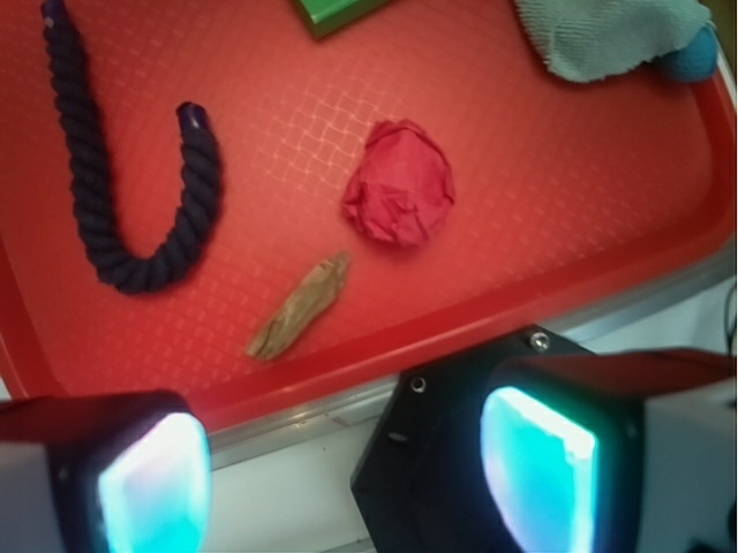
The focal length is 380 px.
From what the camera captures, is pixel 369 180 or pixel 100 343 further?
pixel 100 343

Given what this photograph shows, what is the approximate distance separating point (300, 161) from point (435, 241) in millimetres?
76

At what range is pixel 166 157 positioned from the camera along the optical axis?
179 millimetres

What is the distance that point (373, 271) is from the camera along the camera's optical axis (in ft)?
0.616

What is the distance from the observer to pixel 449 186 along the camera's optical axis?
15.2cm

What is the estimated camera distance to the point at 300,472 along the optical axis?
201 millimetres

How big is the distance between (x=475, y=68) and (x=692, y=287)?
16.3cm

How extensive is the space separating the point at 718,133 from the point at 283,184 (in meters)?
0.238

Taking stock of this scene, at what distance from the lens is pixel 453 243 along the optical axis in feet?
0.618

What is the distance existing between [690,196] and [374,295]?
18.3 cm

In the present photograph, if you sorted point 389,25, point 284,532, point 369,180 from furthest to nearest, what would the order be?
point 284,532
point 389,25
point 369,180

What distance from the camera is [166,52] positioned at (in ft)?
0.572

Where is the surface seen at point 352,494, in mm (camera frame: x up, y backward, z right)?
(-105, -185, 1)

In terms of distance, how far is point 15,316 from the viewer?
175 millimetres

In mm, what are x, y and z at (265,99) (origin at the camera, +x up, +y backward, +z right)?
(87, -178, -40)

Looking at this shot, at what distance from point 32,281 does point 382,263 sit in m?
0.176

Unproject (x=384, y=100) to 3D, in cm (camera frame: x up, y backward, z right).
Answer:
(8.7, -18.0, 1.6)

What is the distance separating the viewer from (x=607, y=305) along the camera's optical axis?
7.30 inches

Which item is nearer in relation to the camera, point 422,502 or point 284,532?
point 422,502

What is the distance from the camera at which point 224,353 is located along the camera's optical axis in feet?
0.616

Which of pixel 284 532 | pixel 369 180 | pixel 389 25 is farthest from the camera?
pixel 284 532

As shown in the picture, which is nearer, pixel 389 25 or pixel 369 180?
pixel 369 180

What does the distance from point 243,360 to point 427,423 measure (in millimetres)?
94
